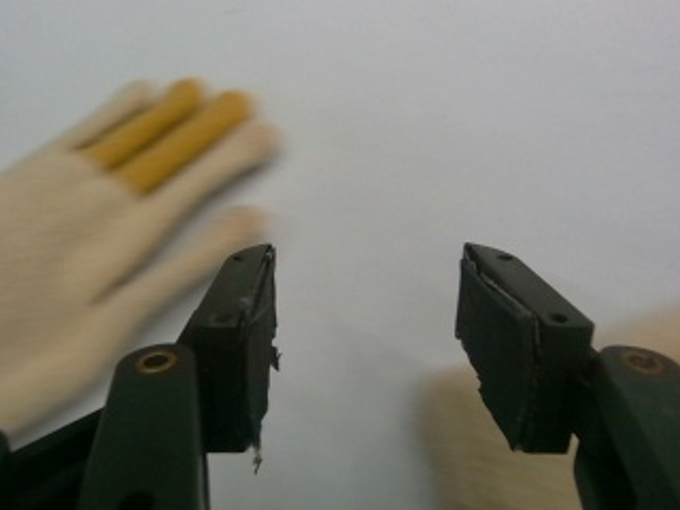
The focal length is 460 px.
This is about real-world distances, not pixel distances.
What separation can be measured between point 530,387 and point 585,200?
128 mm

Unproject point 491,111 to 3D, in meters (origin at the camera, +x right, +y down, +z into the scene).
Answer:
(0.066, -0.062, 0.202)

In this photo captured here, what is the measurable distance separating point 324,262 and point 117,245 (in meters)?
0.080

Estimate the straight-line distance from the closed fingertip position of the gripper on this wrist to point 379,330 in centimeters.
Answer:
4.4

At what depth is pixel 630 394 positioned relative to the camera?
0.202ft

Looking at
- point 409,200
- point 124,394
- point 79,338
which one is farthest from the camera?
point 409,200

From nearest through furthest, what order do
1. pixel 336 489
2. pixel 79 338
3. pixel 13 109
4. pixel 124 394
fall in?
pixel 124 394 → pixel 336 489 → pixel 79 338 → pixel 13 109

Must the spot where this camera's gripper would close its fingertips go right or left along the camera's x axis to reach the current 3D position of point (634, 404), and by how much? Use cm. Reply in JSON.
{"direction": "right", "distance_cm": 3.2}

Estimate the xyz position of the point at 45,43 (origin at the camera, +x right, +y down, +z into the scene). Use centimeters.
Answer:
(-15.7, -11.3, 24.1)

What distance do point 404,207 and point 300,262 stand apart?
1.81 inches

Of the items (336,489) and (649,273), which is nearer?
(336,489)

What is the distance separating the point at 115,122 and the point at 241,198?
0.249ft

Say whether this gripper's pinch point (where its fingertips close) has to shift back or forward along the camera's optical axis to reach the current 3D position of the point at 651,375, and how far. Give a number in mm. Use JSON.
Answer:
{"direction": "back", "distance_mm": 47}

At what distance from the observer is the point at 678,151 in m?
0.185

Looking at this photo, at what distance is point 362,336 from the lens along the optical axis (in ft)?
0.496

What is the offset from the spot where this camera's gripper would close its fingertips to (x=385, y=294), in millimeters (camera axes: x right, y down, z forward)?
(10, 7, 47)

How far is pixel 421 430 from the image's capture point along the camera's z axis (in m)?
0.135

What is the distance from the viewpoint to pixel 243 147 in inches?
7.67

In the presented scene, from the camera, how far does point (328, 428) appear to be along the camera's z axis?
0.137m

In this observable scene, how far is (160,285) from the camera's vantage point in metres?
0.163

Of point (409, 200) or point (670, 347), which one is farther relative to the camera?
point (409, 200)

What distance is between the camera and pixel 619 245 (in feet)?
0.541

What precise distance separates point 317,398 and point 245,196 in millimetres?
86

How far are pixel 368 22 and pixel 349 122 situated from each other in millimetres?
73

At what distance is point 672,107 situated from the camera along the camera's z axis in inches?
7.78

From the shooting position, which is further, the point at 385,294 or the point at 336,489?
the point at 385,294

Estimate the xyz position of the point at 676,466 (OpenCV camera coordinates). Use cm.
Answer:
(3.6, 2.3, 5.0)
